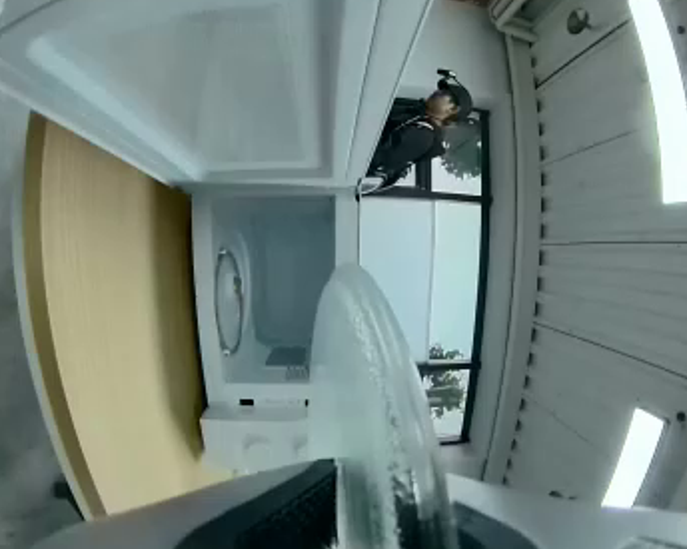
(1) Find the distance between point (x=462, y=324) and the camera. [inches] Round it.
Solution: Somewhere near 122 in.
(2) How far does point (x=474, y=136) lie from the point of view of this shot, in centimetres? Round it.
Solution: About 292 cm.
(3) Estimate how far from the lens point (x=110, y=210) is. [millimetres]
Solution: Maybe 247 mm.
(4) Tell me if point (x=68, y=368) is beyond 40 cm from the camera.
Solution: No
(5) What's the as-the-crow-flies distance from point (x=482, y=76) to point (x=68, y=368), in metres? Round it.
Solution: It comes to 3.69 m.
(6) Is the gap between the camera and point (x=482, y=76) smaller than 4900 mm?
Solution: Yes
